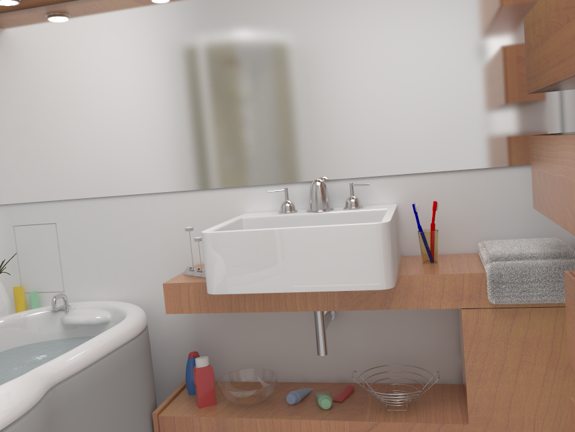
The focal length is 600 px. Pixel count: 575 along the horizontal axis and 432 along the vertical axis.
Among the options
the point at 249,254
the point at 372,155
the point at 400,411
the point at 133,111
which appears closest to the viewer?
the point at 249,254

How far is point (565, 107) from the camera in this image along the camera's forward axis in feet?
7.13

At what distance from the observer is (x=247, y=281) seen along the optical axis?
203 centimetres

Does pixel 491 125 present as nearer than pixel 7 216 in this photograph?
Yes

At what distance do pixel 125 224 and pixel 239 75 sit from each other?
86cm

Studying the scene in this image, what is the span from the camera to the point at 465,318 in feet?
6.80

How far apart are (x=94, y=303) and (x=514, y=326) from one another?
1.77 m

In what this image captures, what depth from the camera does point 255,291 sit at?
2032 mm

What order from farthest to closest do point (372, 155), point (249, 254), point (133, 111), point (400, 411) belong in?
point (133, 111)
point (372, 155)
point (400, 411)
point (249, 254)

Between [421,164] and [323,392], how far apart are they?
39.6 inches

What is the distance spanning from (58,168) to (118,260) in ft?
1.67

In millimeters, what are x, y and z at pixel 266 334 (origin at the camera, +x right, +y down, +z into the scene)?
(-92, 520, 2632)

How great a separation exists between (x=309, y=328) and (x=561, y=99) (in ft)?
4.44

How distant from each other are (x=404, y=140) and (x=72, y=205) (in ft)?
5.08

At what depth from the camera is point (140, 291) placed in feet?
9.01

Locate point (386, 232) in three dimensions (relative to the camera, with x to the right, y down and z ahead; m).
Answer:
(0.32, 0.05, 1.92)

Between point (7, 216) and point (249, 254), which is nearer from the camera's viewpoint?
point (249, 254)

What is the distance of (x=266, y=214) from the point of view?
2.46 meters

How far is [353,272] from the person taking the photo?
195 cm

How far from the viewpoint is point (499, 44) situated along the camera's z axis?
88.8 inches

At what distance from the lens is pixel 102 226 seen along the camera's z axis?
108 inches

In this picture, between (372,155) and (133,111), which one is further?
(133,111)

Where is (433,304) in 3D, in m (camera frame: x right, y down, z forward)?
(0.51, 0.31, 2.09)
